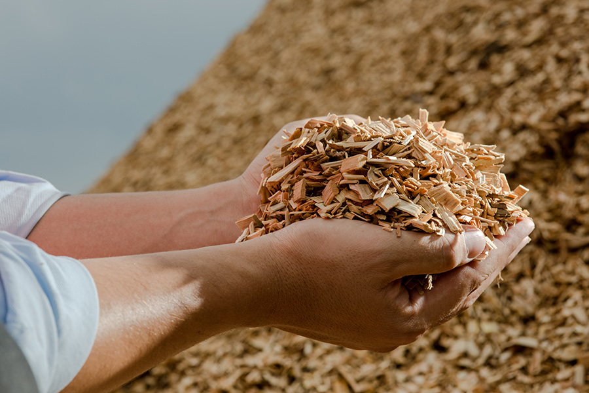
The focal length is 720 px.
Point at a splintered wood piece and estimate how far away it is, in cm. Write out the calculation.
Position in the image: (285, 170)
Endpoints: (266, 183), (305, 157)
Apparent size = √((305 - 266)² + (183 - 157)²) = 47 px
Actual size ≈ 3.1 cm
Depth = focal length × actual size / apparent size = 720 × 3.1 / 47 = 47.5 cm
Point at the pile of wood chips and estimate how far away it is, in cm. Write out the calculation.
Position in the image: (385, 180)
Endpoints: (262, 174), (527, 190)
Apparent size = √((527 - 262)² + (190 - 174)²) = 265 px
Actual size ≈ 17.3 cm
Depth = focal length × actual size / apparent size = 720 × 17.3 / 265 = 47.0 cm
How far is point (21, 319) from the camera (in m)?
0.332
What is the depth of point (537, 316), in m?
0.704
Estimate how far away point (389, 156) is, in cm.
45.5
